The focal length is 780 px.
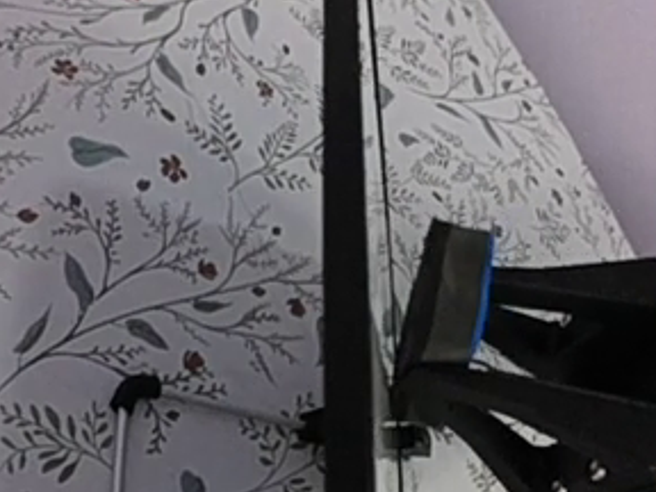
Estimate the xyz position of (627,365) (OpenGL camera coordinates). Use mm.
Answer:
(99, -38, -243)

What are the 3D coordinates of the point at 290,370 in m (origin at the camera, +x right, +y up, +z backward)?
(-0.019, -0.064, -0.396)

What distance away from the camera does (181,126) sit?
42.9cm

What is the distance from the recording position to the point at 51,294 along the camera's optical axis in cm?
33.0

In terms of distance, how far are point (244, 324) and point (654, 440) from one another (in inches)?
9.23

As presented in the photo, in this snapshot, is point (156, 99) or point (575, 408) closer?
point (575, 408)

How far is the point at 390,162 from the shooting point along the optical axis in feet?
1.76

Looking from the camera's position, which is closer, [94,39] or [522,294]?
[522,294]

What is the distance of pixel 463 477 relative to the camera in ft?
1.44

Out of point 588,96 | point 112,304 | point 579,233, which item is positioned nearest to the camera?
point 112,304

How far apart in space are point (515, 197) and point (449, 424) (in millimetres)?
426

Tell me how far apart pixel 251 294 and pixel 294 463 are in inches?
3.57

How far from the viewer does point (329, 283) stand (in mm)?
97

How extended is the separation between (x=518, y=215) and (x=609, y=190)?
0.24 meters

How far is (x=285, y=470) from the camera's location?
36.3 cm

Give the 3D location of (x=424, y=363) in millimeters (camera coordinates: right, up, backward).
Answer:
(27, -32, -213)

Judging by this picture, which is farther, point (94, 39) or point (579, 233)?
point (579, 233)

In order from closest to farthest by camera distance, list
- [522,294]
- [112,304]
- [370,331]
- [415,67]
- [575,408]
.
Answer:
1. [370,331]
2. [575,408]
3. [522,294]
4. [112,304]
5. [415,67]

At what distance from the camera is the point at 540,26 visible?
81.9 centimetres

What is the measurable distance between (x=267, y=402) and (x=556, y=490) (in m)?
0.18

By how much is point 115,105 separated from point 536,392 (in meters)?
0.29

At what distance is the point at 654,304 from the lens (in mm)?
227

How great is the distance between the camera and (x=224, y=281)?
397mm
